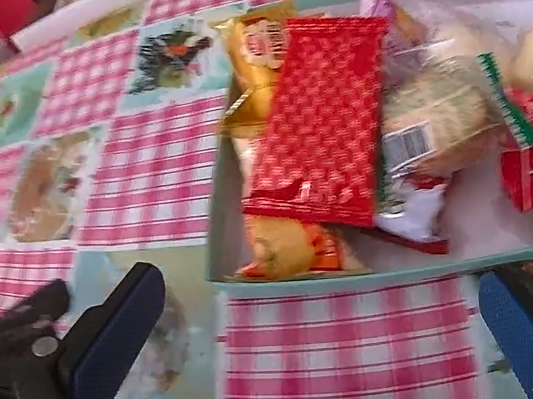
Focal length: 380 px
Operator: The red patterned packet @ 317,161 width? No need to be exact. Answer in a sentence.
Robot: The red patterned packet @ 317,161 is roughly 5 centimeters across.
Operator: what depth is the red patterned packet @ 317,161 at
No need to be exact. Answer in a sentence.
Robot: The distance from the camera to the red patterned packet @ 317,161 is 18 centimeters.
